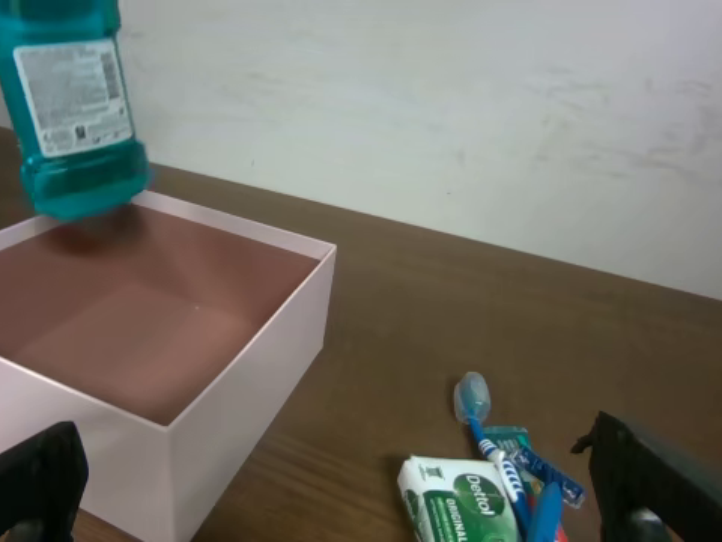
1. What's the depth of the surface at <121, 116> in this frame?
27.9 centimetres
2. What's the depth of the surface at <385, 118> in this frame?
58.2 centimetres
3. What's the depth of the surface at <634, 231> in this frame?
57.0 centimetres
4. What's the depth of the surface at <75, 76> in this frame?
25.1 centimetres
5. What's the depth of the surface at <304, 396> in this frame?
33.9 centimetres
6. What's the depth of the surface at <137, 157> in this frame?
29.3 centimetres
